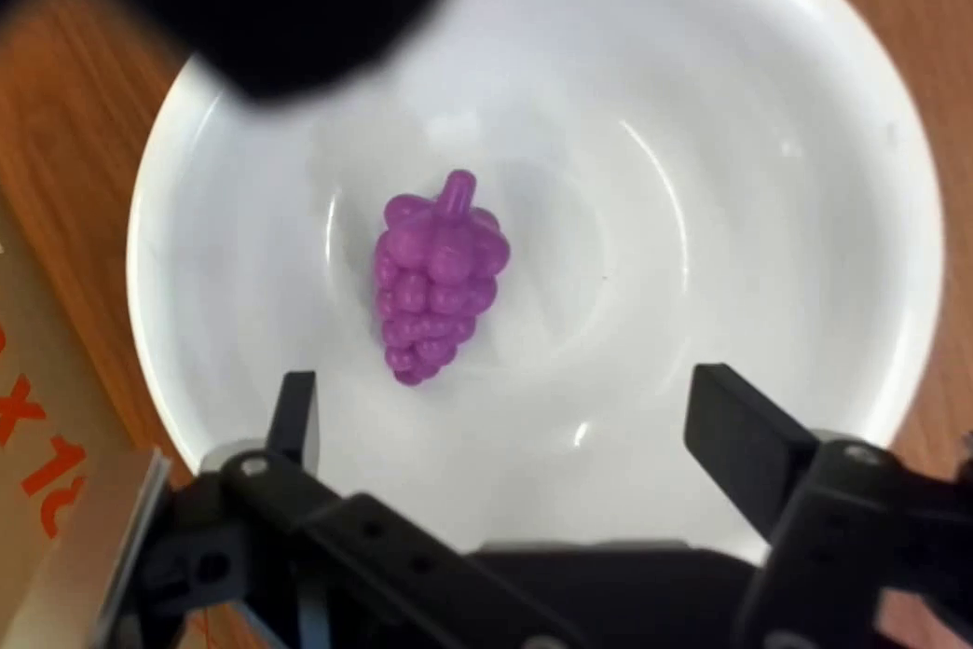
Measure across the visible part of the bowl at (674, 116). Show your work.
True size ~ 20.7 cm
Opposite edges: (128, 268), (941, 268)
Size in the image = 941 - 128 = 813 px
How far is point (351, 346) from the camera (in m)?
0.241
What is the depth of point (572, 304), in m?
0.234
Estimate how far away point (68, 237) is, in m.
0.271
